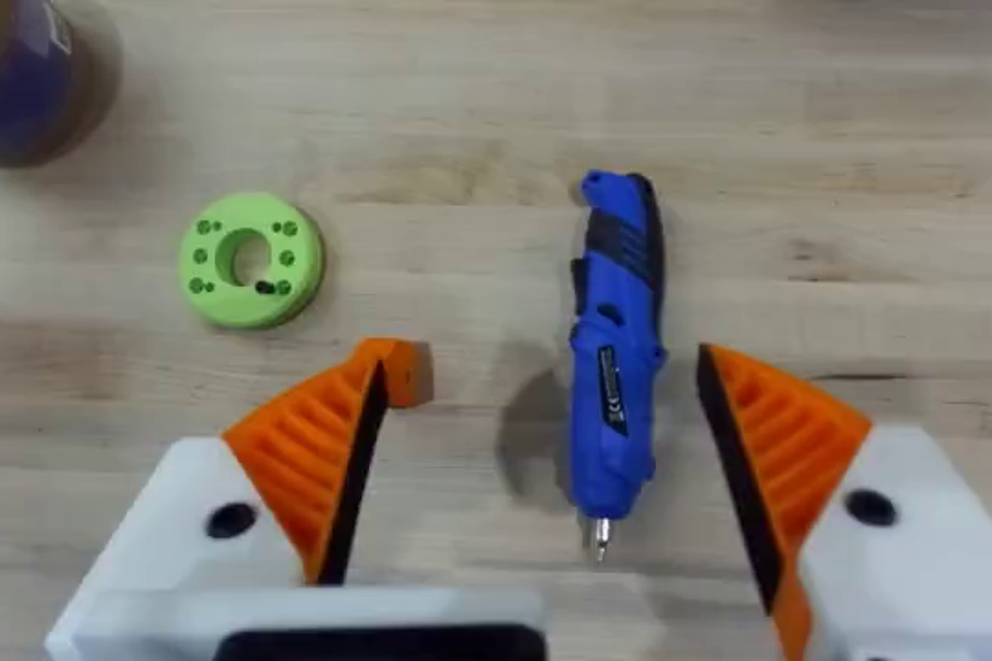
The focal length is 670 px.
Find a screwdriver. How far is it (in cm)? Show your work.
Pixel: (620, 268)
Endpoints: (618, 175), (618, 520)
Apparent span = 520 − 175 = 345 px
Actual span ≈ 19.8 cm
Distance from the camera = focal length × actual span ÷ apparent span = 670 × 19.8 ÷ 345 = 38.5 cm
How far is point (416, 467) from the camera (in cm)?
41.8
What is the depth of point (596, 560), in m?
0.402
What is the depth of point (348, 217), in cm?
44.3
